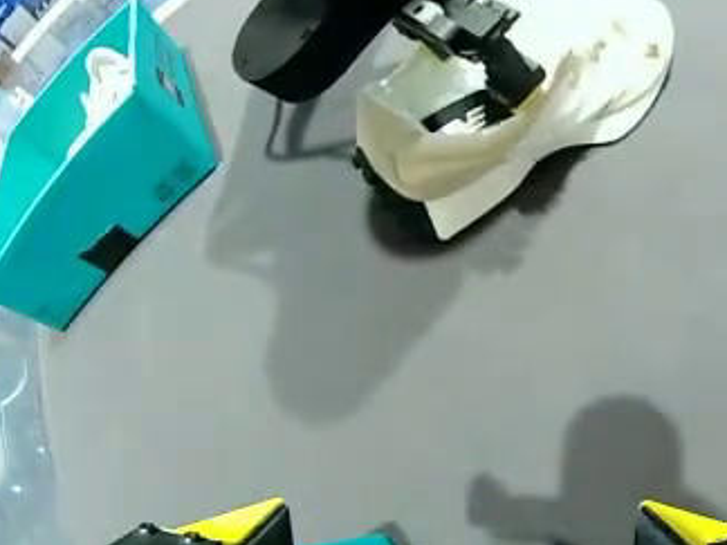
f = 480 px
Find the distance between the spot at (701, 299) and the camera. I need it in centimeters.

24.8 cm

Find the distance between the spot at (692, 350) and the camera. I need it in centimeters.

23.8 cm

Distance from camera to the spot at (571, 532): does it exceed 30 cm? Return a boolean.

false

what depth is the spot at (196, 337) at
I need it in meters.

0.411 m

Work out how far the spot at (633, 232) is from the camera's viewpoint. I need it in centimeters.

28.5 cm

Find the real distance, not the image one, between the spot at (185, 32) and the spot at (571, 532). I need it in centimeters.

91.0 cm

